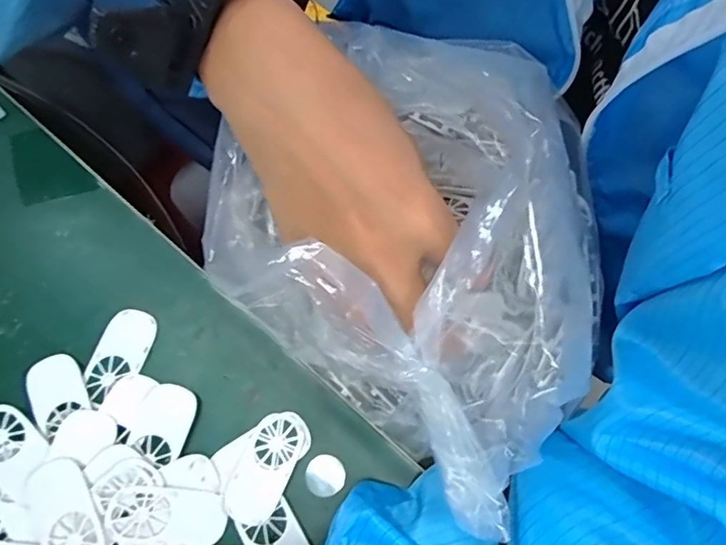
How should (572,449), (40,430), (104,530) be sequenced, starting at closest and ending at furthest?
(572,449) < (104,530) < (40,430)

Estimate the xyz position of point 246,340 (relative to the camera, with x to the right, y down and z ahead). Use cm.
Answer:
(-6.8, 4.1, 32.0)

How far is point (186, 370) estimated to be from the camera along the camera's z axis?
31.4 centimetres

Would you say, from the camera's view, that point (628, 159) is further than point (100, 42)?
Yes

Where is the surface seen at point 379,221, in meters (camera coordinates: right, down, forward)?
(0.008, -0.021, 0.218)

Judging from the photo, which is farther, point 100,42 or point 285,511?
point 285,511

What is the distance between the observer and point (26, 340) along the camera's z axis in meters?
0.33

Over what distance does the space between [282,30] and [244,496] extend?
0.769ft

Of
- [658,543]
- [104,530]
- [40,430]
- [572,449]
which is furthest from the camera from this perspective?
[40,430]

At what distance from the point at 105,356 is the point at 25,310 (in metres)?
0.06

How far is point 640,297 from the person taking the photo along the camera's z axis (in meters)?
0.25

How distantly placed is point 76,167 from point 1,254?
0.233 feet

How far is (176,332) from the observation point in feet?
1.06

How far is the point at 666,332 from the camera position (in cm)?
23.7

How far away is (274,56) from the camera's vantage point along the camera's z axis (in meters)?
0.23

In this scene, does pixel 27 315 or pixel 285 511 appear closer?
pixel 285 511

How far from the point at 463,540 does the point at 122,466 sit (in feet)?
0.59

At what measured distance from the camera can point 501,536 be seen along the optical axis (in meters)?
0.20

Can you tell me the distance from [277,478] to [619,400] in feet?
0.60

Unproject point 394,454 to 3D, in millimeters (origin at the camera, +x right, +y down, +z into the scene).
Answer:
(19, 104, 294)

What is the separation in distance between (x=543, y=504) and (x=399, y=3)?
0.982 ft

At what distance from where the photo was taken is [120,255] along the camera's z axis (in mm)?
340

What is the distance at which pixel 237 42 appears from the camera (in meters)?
0.23
